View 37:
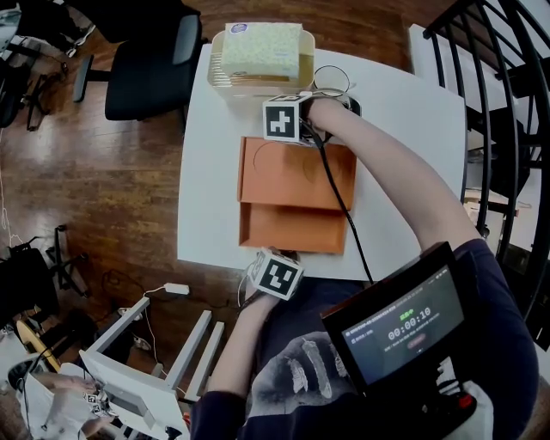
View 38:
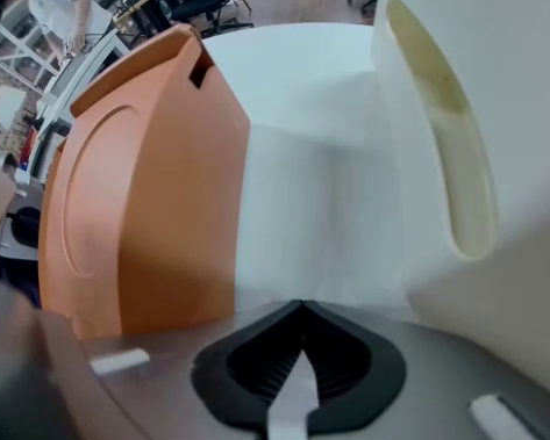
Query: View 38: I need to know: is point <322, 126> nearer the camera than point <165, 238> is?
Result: no
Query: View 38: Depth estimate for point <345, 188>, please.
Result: The camera is 11.0 cm from point <345, 188>.
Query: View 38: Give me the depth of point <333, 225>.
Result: 10.7 cm from the camera.
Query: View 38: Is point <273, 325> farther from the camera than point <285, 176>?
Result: no
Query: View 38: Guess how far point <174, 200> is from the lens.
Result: 7.6 cm.
